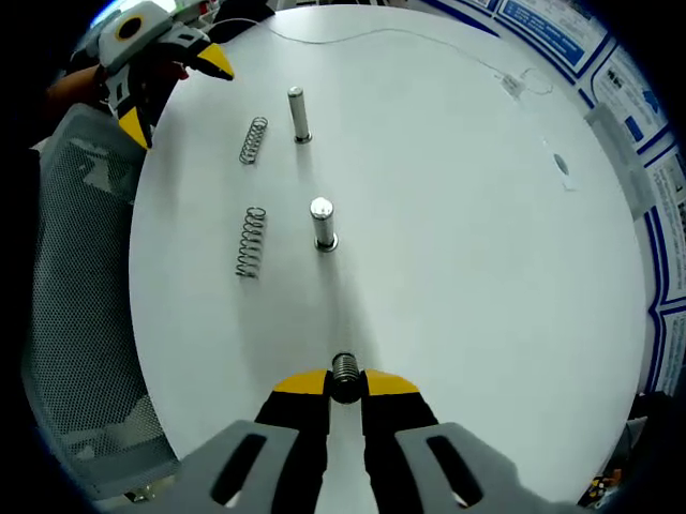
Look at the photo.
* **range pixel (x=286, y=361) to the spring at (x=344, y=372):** 5.3 centimetres.
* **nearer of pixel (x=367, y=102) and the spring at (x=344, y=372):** The spring at (x=344, y=372).
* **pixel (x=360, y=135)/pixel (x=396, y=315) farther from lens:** Pixel (x=360, y=135).
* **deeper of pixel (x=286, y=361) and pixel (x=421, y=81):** Pixel (x=421, y=81).
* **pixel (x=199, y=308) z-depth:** 15.0 centimetres.
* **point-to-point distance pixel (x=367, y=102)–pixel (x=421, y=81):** 10.4 centimetres.
